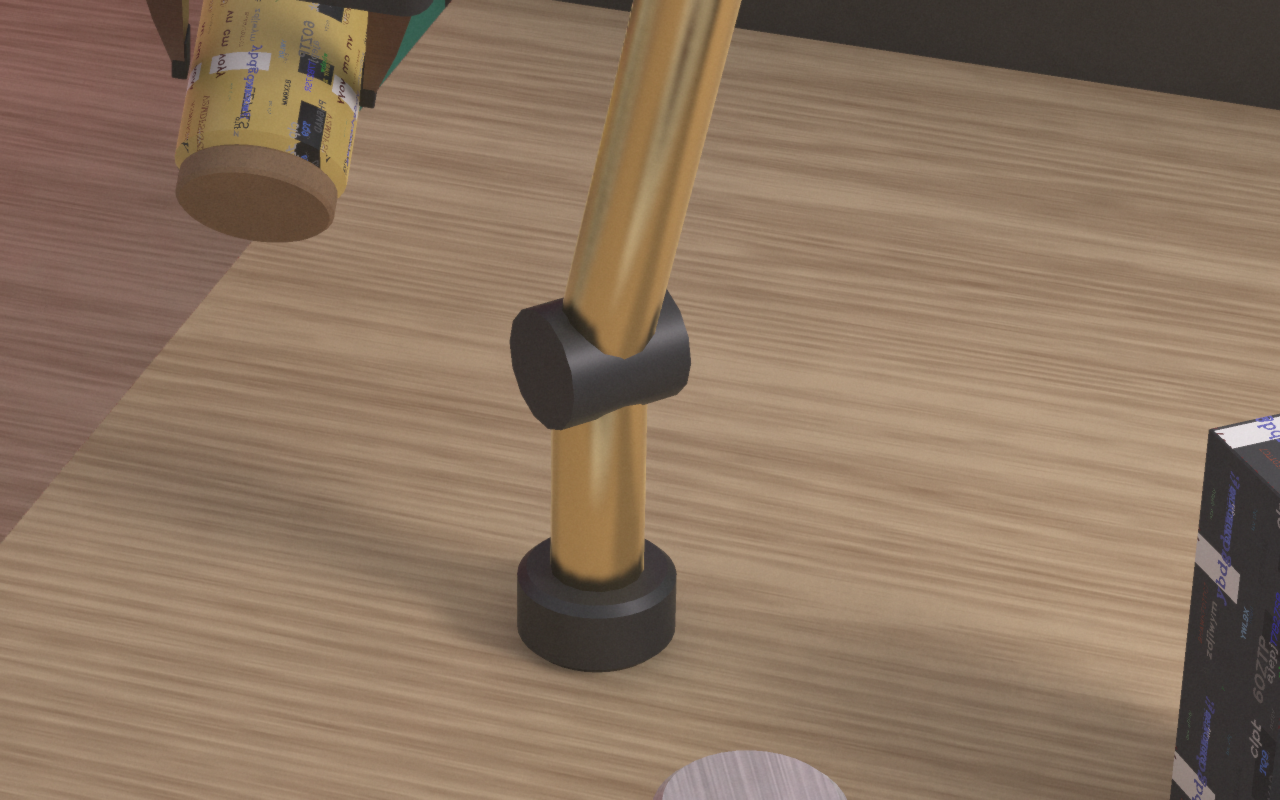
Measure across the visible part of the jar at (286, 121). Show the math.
Actual span ≈ 8.2 cm
Endpoints: (184, 105), (354, 133)
Apparent span = √((354 - 184)² + (133 - 105)²) = 172 px
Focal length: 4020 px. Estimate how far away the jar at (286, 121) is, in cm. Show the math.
Distance from the camera = focal length · actual span / apparent span = 4020 · 8.2 / 172 = 191.7 cm
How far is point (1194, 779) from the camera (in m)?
1.640
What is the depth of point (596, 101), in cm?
222.2
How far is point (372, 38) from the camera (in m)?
1.845
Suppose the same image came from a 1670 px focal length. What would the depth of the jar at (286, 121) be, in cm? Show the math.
Distance from the camera = focal length · actual span / apparent span = 1670 · 8.2 / 172 = 79.6 cm
